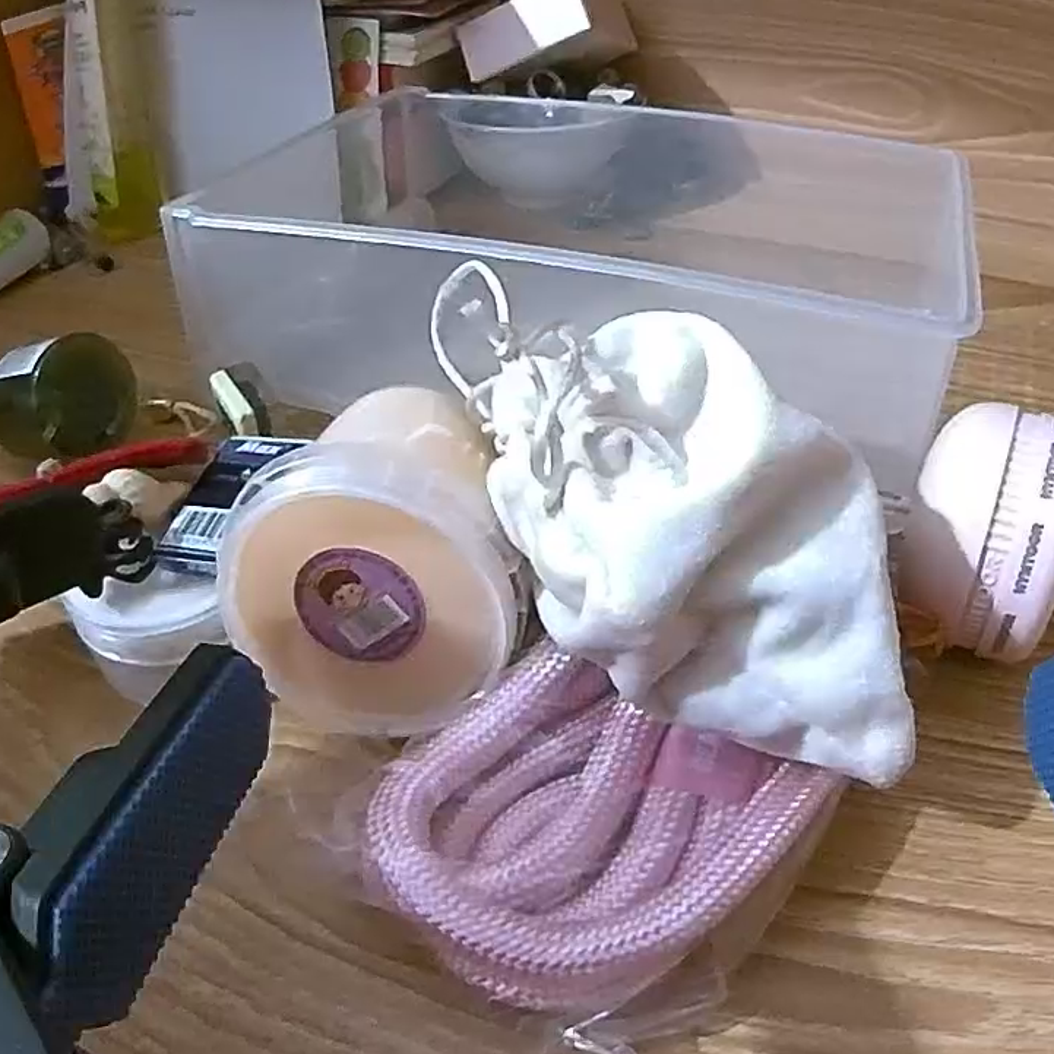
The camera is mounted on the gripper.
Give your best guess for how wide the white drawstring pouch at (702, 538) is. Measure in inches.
My estimate is 2.2 in.
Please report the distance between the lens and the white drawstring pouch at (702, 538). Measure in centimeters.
Estimated at 14.2 cm.
